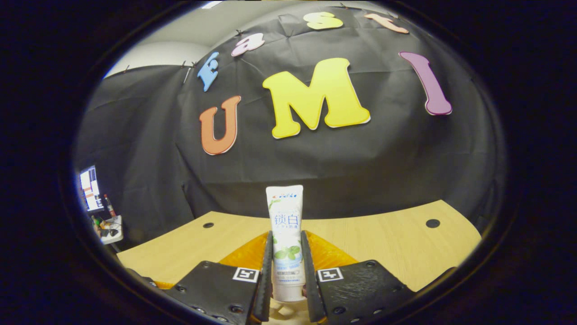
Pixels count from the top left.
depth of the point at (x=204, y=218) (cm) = 60.1
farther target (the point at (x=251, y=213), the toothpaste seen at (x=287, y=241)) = point at (x=251, y=213)
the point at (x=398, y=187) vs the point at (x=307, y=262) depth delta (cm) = 29.0
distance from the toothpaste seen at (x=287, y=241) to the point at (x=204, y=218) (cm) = 69.7
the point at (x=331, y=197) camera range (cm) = 46.0
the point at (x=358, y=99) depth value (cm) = 37.9
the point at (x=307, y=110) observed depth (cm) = 45.4
